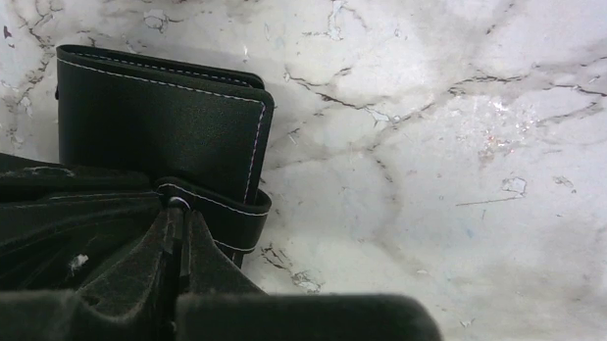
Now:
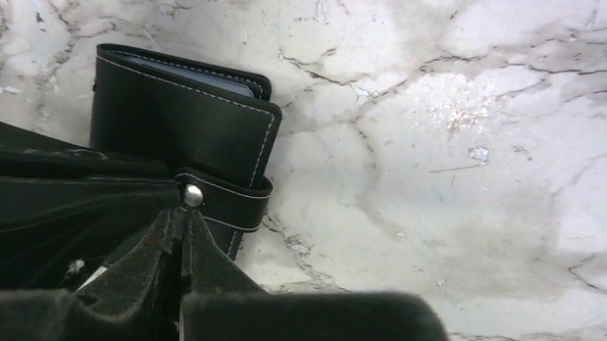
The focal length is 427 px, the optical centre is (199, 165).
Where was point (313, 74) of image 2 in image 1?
[324, 97]
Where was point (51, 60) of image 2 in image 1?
[23, 80]
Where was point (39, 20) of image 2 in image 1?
[7, 34]
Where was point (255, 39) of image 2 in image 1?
[257, 57]
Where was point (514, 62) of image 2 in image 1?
[560, 83]
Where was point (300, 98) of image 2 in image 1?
[309, 123]
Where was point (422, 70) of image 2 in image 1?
[451, 92]
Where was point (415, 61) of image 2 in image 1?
[443, 82]
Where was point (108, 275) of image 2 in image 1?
on the gripper
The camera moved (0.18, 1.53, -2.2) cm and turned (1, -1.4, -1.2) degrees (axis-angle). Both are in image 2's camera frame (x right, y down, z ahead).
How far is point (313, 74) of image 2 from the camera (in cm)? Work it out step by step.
Match in image 1: (324, 97)
Lens distortion: small
Corrected for the turn = (324, 97) rotated by (-1, 1.4, 1.2) degrees = (336, 107)
Shift in y = 107 - 74 = 33 px
Pixels from centre = 107 - 165 = -58 px
Depth = (focal length × move down - pixels from centre × move ahead) / shift = (427 × 1.53 - (-58) × (-2.2)) / 33 = (653.31 - 127.6) / 33 = 525.71 / 33 = 15.9 cm
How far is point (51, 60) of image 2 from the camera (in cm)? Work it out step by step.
Match in image 1: (23, 80)
Lens distortion: small
Corrected for the turn = (23, 80) rotated by (-1, 1.4, 1.2) degrees = (37, 85)
Shift in y = 85 - 60 = 25 px
Pixels from centre = 85 - 165 = -80 px
Depth = (focal length × move down - pixels from centre × move ahead) / shift = (427 × 1.53 - (-80) × (-2.2)) / 25 = (653.31 - 176) / 25 = 477.31 / 25 = 19.1 cm
